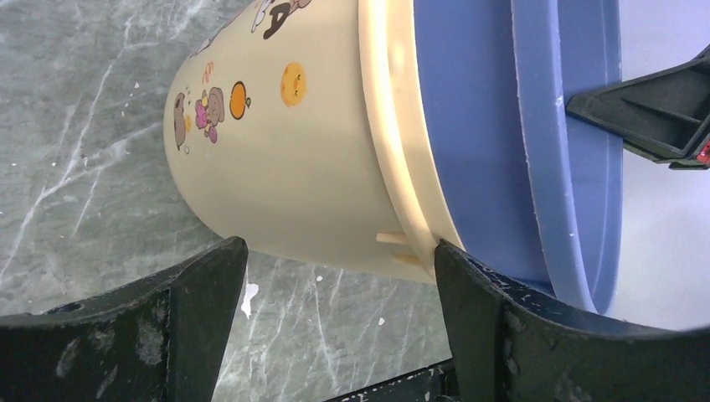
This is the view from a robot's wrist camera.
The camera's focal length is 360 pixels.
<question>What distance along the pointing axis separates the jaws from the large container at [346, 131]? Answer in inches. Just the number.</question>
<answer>1.2</answer>
